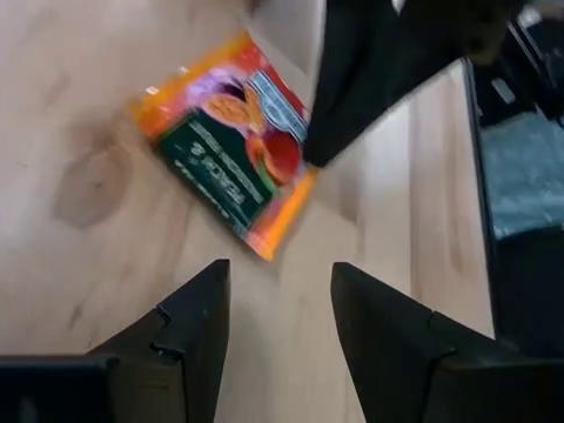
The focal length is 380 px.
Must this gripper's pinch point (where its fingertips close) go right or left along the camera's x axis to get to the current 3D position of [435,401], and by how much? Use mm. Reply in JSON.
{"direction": "right", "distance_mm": 22}

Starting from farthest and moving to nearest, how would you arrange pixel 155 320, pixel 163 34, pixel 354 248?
pixel 354 248
pixel 163 34
pixel 155 320

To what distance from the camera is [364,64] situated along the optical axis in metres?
0.136

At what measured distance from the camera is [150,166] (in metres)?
0.107

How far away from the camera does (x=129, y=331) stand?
6.2 centimetres

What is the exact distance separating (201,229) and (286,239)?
3.5 centimetres

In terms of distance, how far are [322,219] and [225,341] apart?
0.073 meters

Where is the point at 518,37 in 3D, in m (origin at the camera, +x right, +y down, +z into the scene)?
(0.286, -0.212, 0.482)

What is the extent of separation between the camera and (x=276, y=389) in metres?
0.117

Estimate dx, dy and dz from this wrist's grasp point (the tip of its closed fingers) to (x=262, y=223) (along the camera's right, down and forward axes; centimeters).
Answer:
(-0.9, -1.6, 1.7)

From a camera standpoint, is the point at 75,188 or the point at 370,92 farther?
the point at 370,92

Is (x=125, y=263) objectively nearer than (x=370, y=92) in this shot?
Yes

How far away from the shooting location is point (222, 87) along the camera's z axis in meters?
0.130

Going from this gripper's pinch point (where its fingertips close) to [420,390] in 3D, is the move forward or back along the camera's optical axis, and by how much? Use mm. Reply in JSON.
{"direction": "back", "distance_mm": 45}

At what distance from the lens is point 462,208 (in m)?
0.250

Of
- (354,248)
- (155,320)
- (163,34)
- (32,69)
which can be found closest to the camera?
(155,320)

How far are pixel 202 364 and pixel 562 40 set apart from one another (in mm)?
648

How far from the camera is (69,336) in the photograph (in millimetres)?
82

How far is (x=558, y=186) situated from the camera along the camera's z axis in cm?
201.2

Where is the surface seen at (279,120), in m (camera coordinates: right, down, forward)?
(-0.001, -0.034, 0.145)

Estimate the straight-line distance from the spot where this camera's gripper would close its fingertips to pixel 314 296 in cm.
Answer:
3.2

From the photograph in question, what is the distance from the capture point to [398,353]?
7.1 centimetres

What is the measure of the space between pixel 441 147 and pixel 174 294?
22.2cm

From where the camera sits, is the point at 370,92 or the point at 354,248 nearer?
the point at 370,92

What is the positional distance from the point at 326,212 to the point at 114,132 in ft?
0.283

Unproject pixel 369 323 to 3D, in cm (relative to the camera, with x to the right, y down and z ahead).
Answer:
(1.8, 2.4, 8.2)
